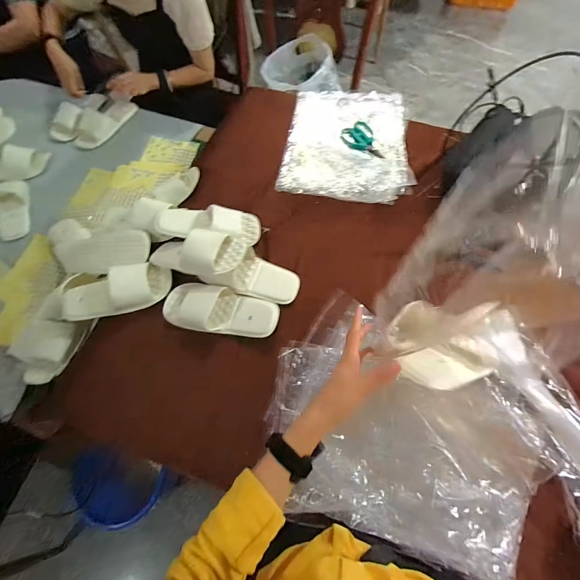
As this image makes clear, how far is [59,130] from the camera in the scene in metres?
0.971

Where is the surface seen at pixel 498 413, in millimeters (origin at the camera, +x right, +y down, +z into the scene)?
(349, 207, 520)

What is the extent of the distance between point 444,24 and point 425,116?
31.79 inches

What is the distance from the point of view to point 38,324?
2.371 feet

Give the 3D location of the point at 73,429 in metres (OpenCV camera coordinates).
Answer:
(-0.527, 0.339, 0.756)

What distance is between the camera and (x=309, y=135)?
0.837 m

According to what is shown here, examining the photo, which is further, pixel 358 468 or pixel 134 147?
pixel 134 147

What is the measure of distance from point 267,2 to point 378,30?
909 millimetres

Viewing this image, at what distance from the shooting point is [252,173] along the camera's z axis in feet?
2.662

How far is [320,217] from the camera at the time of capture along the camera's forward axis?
75.0cm

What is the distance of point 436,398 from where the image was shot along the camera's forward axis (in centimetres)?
55.9

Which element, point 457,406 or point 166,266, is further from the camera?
point 166,266

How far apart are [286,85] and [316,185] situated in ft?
2.149

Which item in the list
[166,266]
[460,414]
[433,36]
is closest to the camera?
[460,414]

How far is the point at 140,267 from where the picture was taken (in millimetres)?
659

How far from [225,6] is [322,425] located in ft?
4.891

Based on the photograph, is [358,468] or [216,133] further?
[216,133]

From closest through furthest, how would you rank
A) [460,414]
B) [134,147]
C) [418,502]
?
1. [418,502]
2. [460,414]
3. [134,147]

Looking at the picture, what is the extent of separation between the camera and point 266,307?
63.0cm

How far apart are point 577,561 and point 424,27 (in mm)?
2694

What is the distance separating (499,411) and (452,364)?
0.146m

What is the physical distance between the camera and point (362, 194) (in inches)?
29.31

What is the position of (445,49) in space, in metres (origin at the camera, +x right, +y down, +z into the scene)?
(1.014, -1.569, 2.025)
